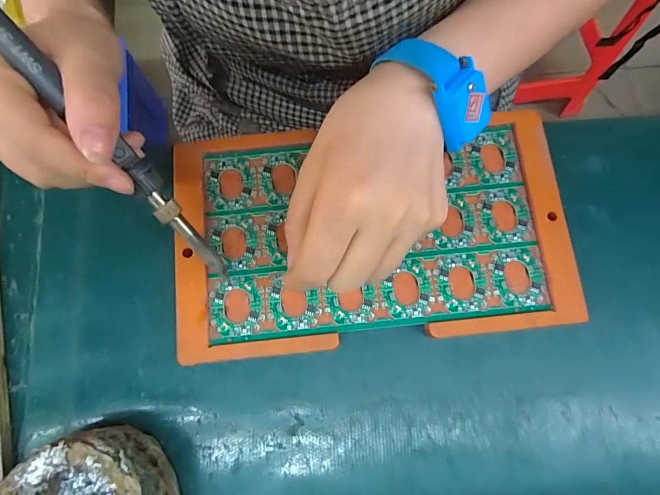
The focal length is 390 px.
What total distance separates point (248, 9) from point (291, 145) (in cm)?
7.9

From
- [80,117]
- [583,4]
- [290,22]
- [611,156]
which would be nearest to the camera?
[80,117]

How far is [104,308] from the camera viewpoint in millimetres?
245

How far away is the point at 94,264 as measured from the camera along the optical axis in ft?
0.82

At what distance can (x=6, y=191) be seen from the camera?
0.860 ft

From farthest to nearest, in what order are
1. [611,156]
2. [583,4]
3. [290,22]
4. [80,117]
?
1. [611,156]
2. [583,4]
3. [290,22]
4. [80,117]

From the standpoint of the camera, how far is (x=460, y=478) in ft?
0.74

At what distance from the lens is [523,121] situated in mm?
256

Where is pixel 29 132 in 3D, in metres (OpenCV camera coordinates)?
(-0.126, -0.048, 0.165)

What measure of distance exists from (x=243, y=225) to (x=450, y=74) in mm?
145

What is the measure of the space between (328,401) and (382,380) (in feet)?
0.12

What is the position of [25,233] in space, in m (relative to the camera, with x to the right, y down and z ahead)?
(-0.198, -0.009, 0.256)

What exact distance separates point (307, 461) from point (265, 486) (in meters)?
0.03

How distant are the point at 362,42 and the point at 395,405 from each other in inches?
8.25

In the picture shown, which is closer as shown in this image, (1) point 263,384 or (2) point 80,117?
(2) point 80,117

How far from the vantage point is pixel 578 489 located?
0.23m

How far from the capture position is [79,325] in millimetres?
242

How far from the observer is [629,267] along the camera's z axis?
249 mm

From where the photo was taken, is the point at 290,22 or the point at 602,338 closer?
the point at 290,22

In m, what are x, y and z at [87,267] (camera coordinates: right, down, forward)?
(-0.155, 0.013, 0.251)

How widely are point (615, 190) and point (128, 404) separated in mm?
337

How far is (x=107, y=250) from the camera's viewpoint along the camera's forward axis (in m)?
0.25

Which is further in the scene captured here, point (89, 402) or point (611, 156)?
point (611, 156)
